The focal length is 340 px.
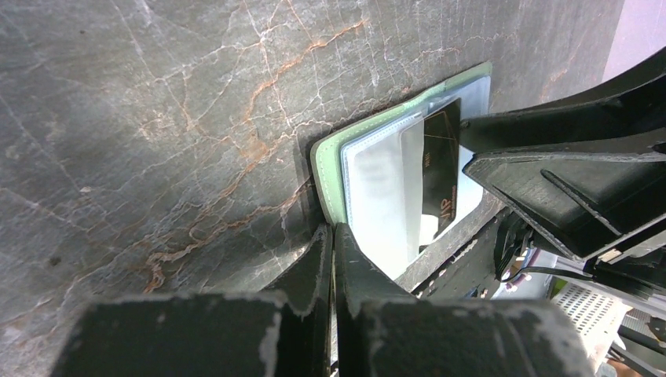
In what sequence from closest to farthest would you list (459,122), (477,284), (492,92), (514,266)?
(459,122)
(492,92)
(477,284)
(514,266)

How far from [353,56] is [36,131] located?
0.10 meters

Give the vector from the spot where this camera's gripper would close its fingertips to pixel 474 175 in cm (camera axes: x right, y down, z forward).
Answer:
(7.0, -2.6, 2.0)

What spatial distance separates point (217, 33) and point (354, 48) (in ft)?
0.19

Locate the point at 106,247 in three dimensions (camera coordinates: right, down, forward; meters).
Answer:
(-0.063, 0.016, 0.091)

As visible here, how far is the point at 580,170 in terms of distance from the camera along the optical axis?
15.9 cm

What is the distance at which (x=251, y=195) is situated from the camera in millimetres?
120

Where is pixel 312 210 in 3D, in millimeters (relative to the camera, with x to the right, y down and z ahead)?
(-11, 9, 145)

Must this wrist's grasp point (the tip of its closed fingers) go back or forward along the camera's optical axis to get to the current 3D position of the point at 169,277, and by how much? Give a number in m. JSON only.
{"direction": "back", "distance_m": 0.043}

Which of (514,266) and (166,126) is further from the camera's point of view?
(514,266)

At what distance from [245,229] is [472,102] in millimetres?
160

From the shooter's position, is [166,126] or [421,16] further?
[421,16]

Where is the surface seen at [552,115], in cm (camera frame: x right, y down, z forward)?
(11.7, -4.1, 18.5)

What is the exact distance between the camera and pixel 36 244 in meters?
0.08

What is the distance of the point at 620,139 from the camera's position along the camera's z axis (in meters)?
0.15

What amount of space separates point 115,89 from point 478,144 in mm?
181

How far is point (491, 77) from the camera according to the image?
23.3cm

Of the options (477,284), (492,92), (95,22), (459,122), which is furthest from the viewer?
(477,284)

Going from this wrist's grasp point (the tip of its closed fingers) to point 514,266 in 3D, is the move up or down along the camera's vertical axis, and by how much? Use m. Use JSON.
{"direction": "down", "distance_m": 0.080}

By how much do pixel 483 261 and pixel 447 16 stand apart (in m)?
0.24

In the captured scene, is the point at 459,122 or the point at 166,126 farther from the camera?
the point at 459,122

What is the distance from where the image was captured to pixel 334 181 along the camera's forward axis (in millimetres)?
141

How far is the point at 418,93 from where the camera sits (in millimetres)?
176

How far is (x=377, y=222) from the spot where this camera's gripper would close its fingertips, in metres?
0.03

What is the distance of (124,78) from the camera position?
0.08 metres

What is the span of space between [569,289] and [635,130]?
690mm

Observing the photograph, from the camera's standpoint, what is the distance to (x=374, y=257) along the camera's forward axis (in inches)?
6.85
